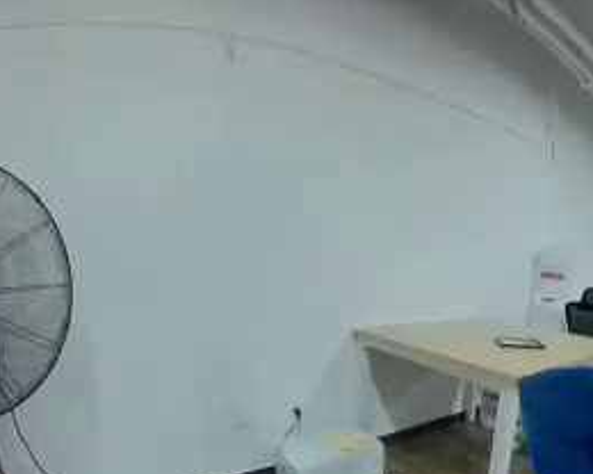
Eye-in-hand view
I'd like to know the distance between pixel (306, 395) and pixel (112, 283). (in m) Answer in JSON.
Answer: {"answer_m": 1.02}
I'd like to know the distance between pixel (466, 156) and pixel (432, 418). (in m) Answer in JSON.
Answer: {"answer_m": 1.77}
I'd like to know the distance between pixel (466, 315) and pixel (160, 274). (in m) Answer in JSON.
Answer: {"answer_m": 1.82}
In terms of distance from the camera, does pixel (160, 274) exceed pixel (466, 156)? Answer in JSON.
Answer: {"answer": false}
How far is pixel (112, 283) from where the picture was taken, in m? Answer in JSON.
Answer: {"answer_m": 1.38}
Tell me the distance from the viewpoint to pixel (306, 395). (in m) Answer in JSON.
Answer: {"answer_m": 1.60}
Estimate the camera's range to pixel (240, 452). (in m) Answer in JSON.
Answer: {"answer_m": 1.45}
